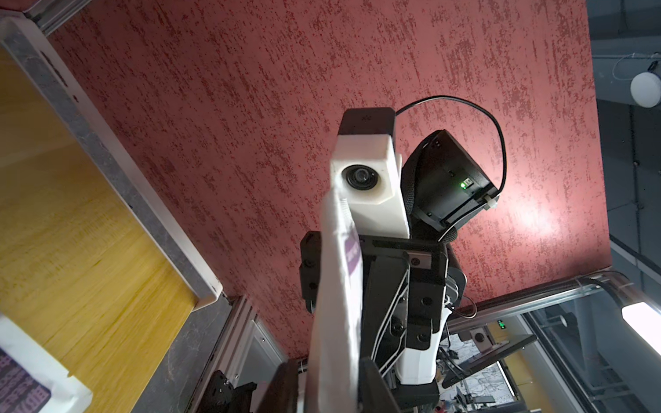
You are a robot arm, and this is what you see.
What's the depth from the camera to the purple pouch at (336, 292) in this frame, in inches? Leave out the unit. 3.8
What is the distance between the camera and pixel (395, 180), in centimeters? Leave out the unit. 16.6
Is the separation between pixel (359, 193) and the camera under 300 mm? Yep.
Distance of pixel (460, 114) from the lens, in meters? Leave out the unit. 0.622
